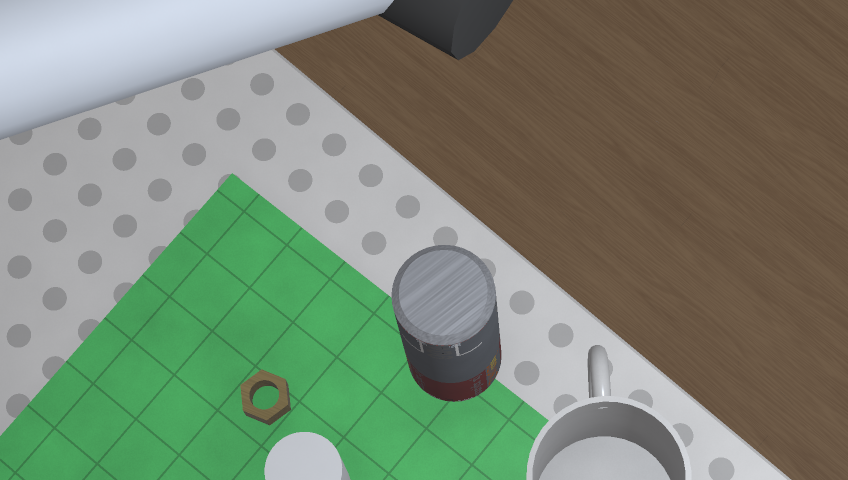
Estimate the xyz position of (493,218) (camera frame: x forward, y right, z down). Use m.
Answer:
(2.022, 0.068, -0.021)

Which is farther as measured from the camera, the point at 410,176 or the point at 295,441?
the point at 410,176

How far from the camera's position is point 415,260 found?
3.461 ft

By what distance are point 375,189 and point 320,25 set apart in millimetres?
287

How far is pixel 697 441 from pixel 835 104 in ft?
3.11

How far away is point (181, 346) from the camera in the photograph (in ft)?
3.90

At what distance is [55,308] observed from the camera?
3.945 feet

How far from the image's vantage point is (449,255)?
1.05 meters

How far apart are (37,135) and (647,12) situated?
0.97 metres

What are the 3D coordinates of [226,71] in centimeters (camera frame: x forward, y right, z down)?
(124.1, -11.8, -10.1)

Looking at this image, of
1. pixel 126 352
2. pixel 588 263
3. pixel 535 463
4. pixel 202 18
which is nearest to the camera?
pixel 202 18

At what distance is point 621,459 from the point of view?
114.9 cm

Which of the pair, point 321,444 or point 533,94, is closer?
point 321,444

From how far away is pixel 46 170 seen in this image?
1229 millimetres

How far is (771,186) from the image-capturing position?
201.5 centimetres

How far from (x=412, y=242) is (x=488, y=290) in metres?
0.16

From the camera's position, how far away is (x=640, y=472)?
114.7 cm
